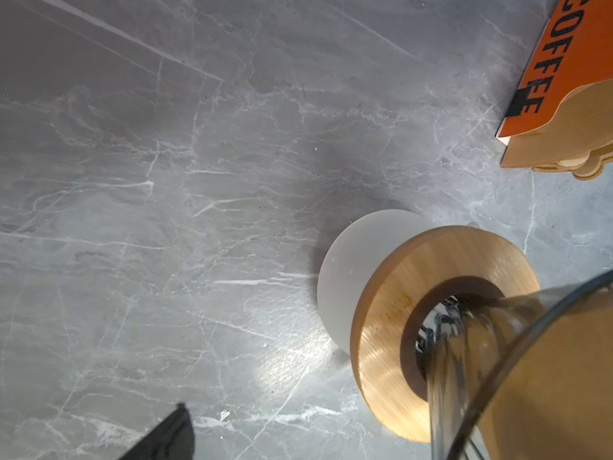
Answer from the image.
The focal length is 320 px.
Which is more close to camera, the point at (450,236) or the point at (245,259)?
the point at (450,236)
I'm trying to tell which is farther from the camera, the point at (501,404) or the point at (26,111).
the point at (26,111)
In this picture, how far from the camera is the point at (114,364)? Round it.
22 cm
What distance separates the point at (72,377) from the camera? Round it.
21 cm
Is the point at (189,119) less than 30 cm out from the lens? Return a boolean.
true
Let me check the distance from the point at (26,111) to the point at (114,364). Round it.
14 cm
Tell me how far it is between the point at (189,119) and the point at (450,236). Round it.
16 cm
